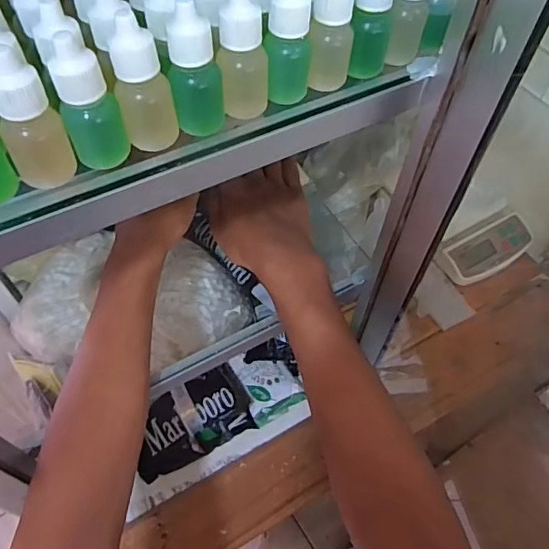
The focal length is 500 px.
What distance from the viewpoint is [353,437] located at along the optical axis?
0.36 meters

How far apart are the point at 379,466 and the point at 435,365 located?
38.0 centimetres

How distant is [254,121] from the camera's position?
243mm

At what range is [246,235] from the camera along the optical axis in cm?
41.9

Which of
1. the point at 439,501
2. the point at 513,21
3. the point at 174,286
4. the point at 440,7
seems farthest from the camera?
the point at 174,286

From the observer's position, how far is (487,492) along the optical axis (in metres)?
0.66

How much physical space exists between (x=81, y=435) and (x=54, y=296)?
0.26m

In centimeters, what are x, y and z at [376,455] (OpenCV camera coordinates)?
(7.2, 12.8, 35.2)

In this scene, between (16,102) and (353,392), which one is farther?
(353,392)

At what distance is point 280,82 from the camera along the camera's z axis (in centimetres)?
23.9

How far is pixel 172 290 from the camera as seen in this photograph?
21.26 inches

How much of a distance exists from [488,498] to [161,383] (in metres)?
0.50

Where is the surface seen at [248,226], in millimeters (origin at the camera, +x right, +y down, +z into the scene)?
(-23, -41, 423)

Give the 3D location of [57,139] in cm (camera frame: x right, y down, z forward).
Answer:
(-8.9, -5.6, 20.4)

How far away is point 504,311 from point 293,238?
1.484 feet

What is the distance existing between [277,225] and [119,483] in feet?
0.75

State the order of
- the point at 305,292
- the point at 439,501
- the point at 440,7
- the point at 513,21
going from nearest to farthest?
the point at 513,21
the point at 440,7
the point at 439,501
the point at 305,292

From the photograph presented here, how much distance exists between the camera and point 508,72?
211 mm

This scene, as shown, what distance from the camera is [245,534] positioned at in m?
0.57

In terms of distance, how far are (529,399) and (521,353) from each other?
0.208 ft

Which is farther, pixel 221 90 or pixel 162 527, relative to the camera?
pixel 162 527

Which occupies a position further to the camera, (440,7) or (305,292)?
(305,292)

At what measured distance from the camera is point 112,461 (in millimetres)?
321
